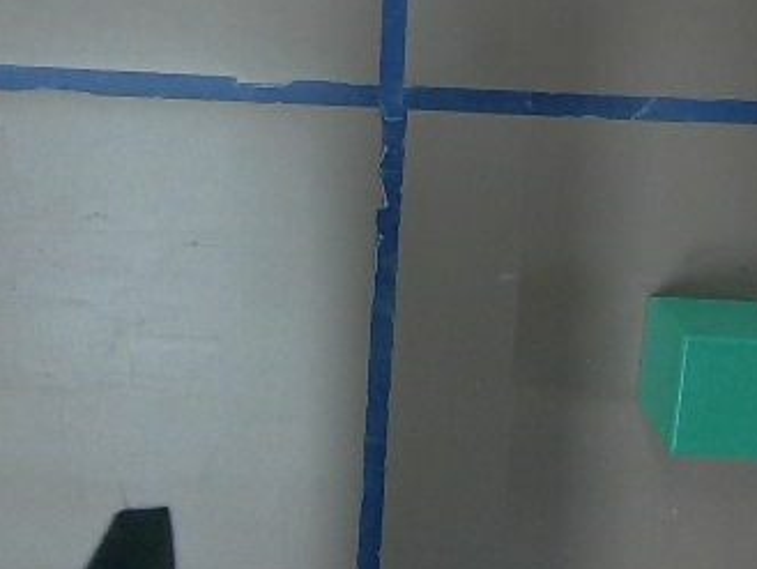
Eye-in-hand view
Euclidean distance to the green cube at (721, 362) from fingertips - 10.7 inches
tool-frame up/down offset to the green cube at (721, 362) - 2.1 inches down
